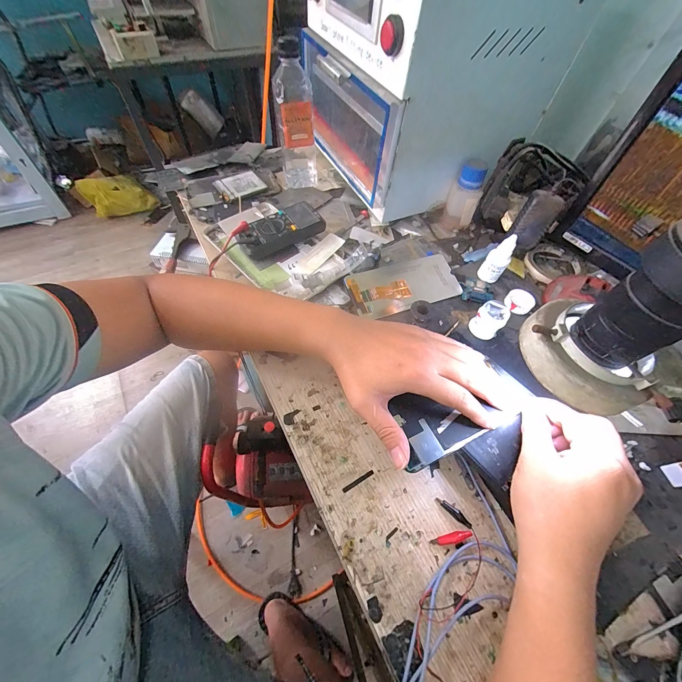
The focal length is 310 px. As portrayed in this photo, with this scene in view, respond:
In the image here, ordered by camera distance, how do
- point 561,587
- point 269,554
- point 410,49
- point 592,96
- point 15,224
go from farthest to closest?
point 15,224
point 269,554
point 592,96
point 410,49
point 561,587

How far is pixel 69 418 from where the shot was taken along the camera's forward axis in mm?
1029

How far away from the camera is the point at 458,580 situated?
0.273 meters

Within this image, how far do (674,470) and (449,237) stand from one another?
0.403m

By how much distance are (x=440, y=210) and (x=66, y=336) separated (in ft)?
1.773

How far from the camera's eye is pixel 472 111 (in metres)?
0.412

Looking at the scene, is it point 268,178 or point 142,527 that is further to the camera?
point 268,178

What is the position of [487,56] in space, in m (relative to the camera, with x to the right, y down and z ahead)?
(0.173, -0.334, 0.359)

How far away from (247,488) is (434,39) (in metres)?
0.864

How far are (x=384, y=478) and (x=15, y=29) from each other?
2850 millimetres

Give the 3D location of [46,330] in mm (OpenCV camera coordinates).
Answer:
(-250, -9, 259)

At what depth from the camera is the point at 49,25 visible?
4.794ft

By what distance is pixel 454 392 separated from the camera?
0.283 m

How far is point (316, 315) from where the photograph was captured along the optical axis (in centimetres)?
32.3

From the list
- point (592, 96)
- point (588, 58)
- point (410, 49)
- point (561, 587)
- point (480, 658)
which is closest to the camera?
point (561, 587)

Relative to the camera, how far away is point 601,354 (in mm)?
214

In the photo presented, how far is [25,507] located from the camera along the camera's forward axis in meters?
0.217

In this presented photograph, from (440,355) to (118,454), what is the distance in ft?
1.680

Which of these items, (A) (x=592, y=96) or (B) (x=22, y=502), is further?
(A) (x=592, y=96)

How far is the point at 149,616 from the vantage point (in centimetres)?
40.3

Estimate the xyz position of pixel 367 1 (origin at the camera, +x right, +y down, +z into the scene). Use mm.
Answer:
(29, -372, 334)

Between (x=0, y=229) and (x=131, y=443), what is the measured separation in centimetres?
181.4

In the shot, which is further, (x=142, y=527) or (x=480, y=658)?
(x=142, y=527)
